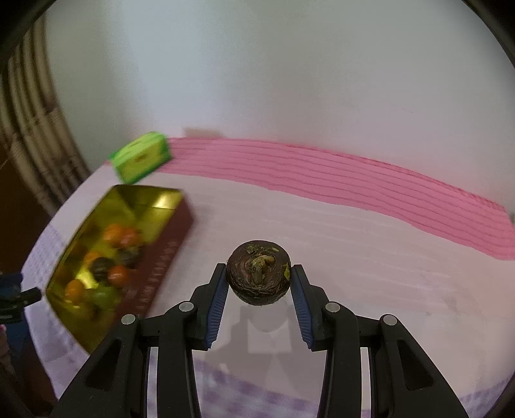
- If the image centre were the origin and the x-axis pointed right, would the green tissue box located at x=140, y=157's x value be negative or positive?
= negative
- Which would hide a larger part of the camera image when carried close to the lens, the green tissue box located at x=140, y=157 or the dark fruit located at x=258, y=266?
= the green tissue box
